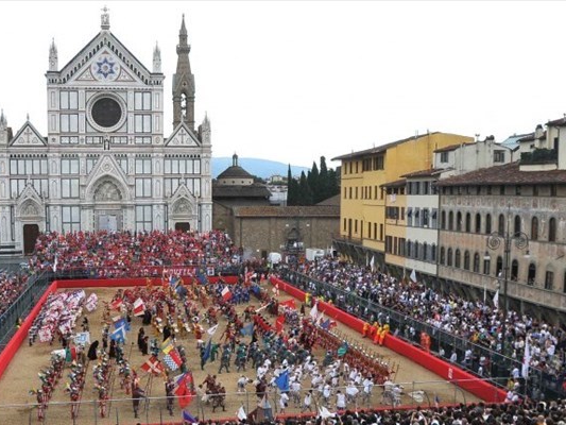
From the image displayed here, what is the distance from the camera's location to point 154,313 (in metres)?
42.8

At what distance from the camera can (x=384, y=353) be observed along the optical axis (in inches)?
1419

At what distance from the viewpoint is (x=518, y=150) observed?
50883 millimetres

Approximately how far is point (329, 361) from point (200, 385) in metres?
6.10

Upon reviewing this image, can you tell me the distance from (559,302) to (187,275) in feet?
105

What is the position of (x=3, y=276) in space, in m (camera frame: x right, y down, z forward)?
(-20.98, 4.83, 52.44)

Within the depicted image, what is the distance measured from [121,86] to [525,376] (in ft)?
205

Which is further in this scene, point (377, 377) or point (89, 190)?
point (89, 190)

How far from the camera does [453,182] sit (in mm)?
47393

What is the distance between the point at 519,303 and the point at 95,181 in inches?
2011

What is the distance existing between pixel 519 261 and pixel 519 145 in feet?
42.1

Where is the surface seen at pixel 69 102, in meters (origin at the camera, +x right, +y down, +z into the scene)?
(-23.56, -12.13, 77.28)

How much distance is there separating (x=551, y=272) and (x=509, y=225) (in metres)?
4.84

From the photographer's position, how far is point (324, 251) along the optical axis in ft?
239

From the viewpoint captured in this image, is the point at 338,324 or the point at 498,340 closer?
the point at 498,340

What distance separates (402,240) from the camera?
5596 centimetres

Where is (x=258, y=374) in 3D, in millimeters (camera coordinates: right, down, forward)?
(-985, 6502, 28358)

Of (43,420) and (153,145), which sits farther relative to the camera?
(153,145)

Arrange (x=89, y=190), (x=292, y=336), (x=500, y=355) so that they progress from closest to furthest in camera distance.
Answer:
1. (x=500, y=355)
2. (x=292, y=336)
3. (x=89, y=190)

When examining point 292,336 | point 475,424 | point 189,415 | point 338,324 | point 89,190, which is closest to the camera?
point 475,424

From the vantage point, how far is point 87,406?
2632 centimetres

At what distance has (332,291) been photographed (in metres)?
47.9

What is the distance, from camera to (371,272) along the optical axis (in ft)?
181
